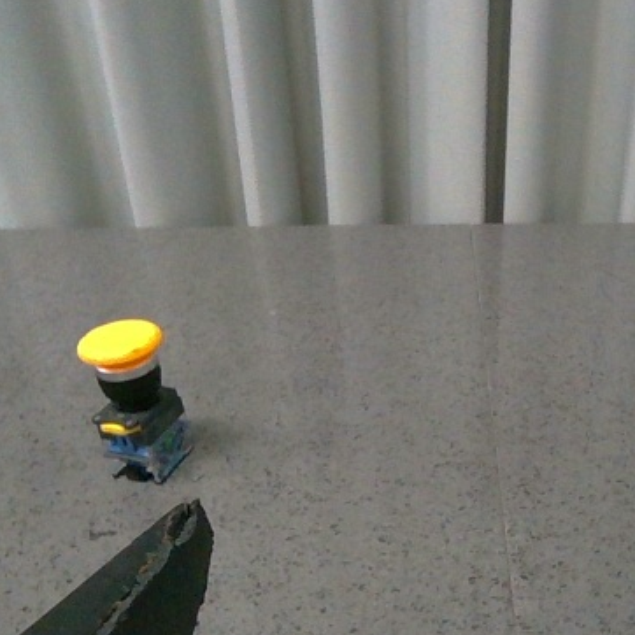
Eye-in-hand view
<question>State the lateral offset of the yellow cap with respect to the gripper tips.</question>
<answer>Just about 145 mm left.</answer>
<question>Depth estimate for the yellow cap, please.</question>
<answer>327 mm.</answer>
